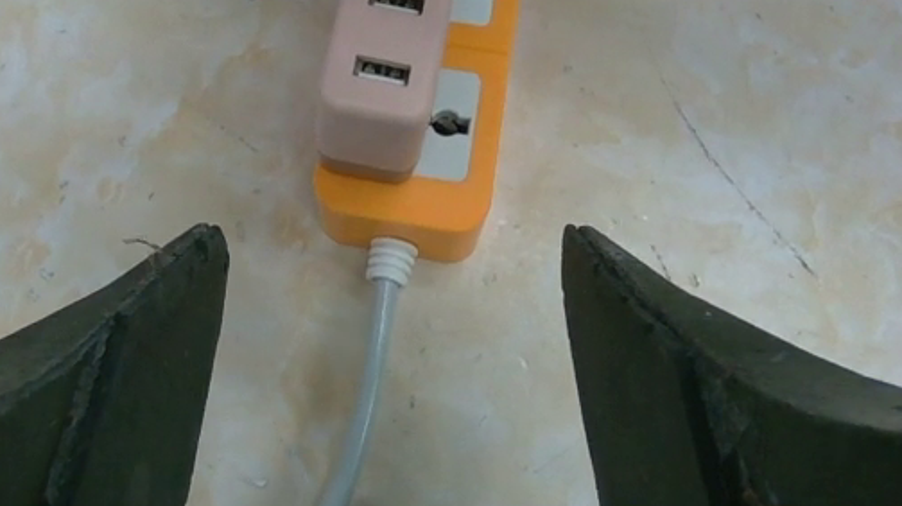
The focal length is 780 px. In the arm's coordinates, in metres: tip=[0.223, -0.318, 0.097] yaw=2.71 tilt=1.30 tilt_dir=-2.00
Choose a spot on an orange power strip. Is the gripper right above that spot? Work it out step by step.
Orange power strip: pixel (427, 209)
Where the gripper would land: (399, 331)
Offset right in the image ≈ 0.008 m
Offset up in the image ≈ 0.027 m
Image right, in the arm's axes = (cos(yaw), sin(yaw)) = (cos(2.71), sin(2.71)) = (-0.908, 0.418)
Image up, in the arm's axes = (-sin(yaw), cos(yaw)) = (-0.418, -0.908)
Move = offset right × image right + offset up × image up = 0.008 × (-0.908, 0.418) + 0.027 × (-0.418, -0.908) = (-0.019, -0.021) m
New position = tip + move = (0.223, -0.318) + (-0.019, -0.021) = (0.204, -0.339) m
Length of the move = √((-0.019)² + (-0.021)²) = 0.028 m
Lined up (within 0.02 m)? 0.028 ≥ 0.02, so no
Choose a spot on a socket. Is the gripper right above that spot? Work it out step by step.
Socket: pixel (381, 69)
Where the gripper would land: (399, 331)
Offset right in the image ≈ -0.003 m
Offset up in the image ≈ 0.044 m
Image right, in the arm's axes = (cos(yaw), sin(yaw)) = (cos(2.71), sin(2.71)) = (-0.908, 0.418)
Image up, in the arm's axes = (-sin(yaw), cos(yaw)) = (-0.418, -0.908)
Move = offset right × image right + offset up × image up = -0.003 × (-0.908, 0.418) + 0.044 × (-0.418, -0.908) = (-0.016, -0.041) m
New position = tip + move = (0.223, -0.318) + (-0.016, -0.041) = (0.207, -0.359) m
Length of the move = √((-0.016)² + (-0.041)²) = 0.044 m
Lined up (within 0.02 m)? 0.044 ≥ 0.02, so no
